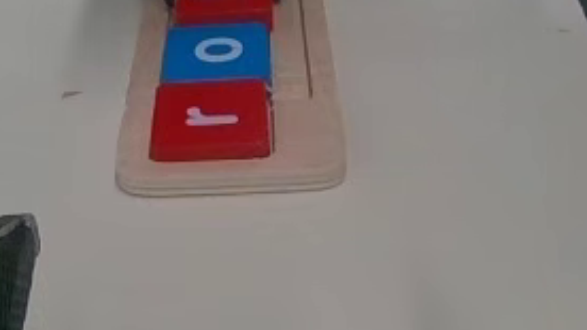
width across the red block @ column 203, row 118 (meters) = 0.032
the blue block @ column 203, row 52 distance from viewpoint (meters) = 0.258
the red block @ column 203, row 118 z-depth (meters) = 0.232
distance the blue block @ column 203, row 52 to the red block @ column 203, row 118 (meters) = 0.034
